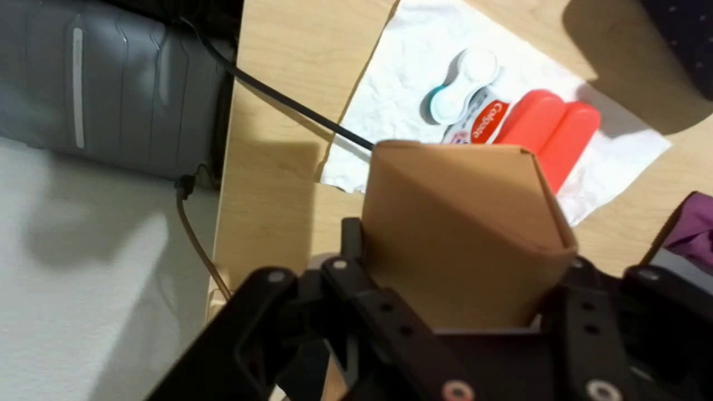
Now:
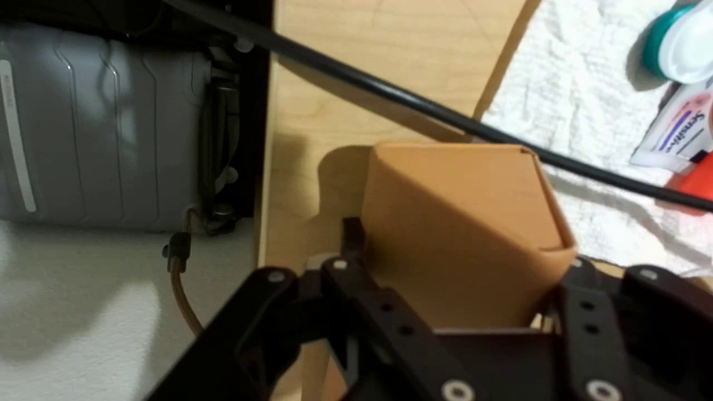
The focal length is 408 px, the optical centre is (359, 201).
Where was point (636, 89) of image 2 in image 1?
[427, 123]
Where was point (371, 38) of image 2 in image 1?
[282, 81]
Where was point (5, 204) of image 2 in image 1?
[61, 138]
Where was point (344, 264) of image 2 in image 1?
on the gripper
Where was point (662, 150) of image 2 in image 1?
hidden
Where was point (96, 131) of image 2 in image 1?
[138, 91]
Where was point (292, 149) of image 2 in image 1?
[241, 128]
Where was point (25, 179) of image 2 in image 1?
[79, 121]
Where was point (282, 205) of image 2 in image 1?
[234, 156]
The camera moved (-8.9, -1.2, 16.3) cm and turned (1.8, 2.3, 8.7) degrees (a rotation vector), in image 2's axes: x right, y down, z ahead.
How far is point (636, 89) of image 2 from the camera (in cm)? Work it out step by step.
Match in image 1: (427, 123)
Lens distortion: small
Without the rotation = (427, 123) rotated by (-1.8, -2.3, -8.7) degrees = (399, 129)
Parallax in x = 399 - 636 = -237 px
Pixels from centre = 399 - 359 = 40 px
Depth = (focal length × move right - pixels from centre × move ahead) / parallax = (408 × (-8.9) - 40 × 16.3) / (-237) = (-3631.2 - 652) / (-237) = -4283.2 / (-237) = 18.1 cm
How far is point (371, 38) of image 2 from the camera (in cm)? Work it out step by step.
Match in image 1: (282, 81)
Lens distortion: small
Without the rotation = (282, 81) rotated by (-1.8, -2.3, -8.7) degrees = (249, 108)
Parallax in x = 249 - 371 = -122 px
Pixels from centre = 249 - 359 = -110 px
Depth = (focal length × move right - pixels from centre × move ahead) / parallax = (408 × (-8.9) - (-110) × 16.3) / (-122) = (-3631.2 - (-1793)) / (-122) = -1838.2 / (-122) = 15.1 cm
